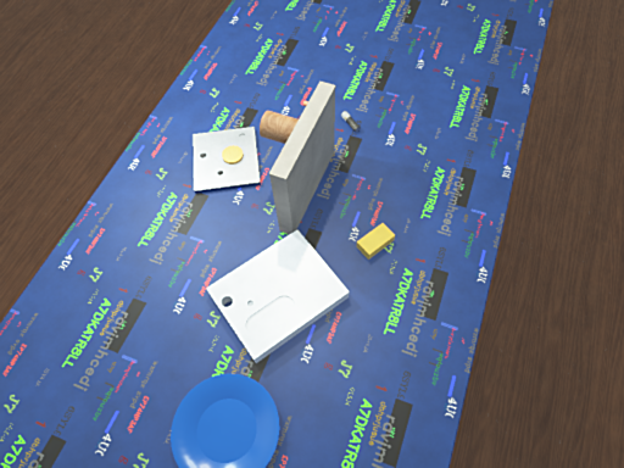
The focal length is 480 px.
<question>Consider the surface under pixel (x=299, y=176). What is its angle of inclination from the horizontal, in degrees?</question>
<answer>90</answer>
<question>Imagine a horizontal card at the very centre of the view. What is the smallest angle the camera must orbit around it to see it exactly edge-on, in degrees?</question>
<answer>61</answer>
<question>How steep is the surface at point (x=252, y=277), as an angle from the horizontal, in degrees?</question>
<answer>0</answer>
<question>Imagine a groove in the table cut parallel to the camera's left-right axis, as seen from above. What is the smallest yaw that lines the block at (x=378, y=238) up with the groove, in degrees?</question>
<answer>38</answer>
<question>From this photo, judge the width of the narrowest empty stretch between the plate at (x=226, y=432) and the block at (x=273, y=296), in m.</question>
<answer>0.025</answer>
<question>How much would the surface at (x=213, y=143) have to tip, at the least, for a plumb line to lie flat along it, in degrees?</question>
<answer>90</answer>
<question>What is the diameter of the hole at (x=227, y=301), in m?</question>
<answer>0.019</answer>
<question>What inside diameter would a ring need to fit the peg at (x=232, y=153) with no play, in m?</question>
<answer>0.041</answer>
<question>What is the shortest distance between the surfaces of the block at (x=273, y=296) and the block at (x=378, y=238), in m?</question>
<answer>0.069</answer>
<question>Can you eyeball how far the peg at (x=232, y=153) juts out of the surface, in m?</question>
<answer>0.007</answer>
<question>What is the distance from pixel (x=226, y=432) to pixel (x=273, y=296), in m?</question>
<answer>0.211</answer>
